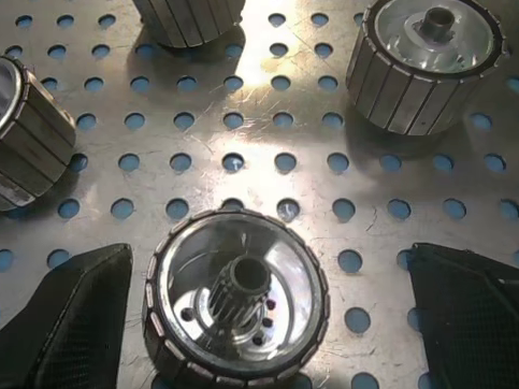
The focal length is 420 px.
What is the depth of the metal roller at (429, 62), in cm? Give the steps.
Real size ≈ 3.2 cm
Opposite edges: (357, 41), (482, 79)
Size in the image = √((482 − 357)² + (79 − 41)²) = 131 px
Distance = focal length × real size / size in the image = 420 × 3.2 / 131 = 10.3 cm
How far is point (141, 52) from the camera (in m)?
0.145
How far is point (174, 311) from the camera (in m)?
0.080
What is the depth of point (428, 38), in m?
0.108
